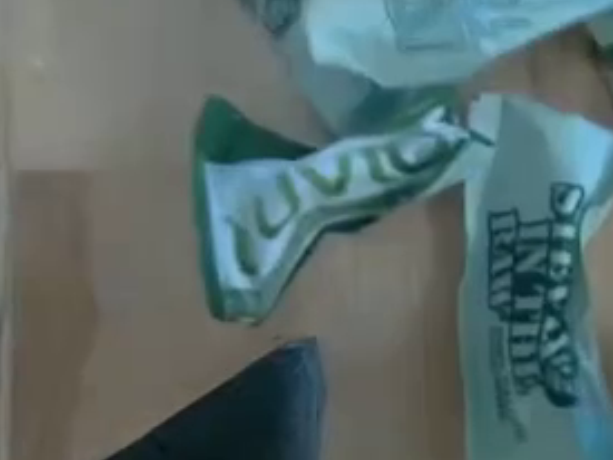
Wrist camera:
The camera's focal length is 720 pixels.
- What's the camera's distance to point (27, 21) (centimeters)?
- 11.4 cm from the camera.
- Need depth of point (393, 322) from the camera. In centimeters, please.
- 10.2 cm, roughly.
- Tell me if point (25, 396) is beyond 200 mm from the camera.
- no
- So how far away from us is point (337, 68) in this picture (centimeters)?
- 9.8 cm from the camera.
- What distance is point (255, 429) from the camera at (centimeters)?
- Roughly 7.9 cm from the viewpoint.
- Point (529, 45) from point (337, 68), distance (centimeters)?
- That's roughly 3.0 cm.
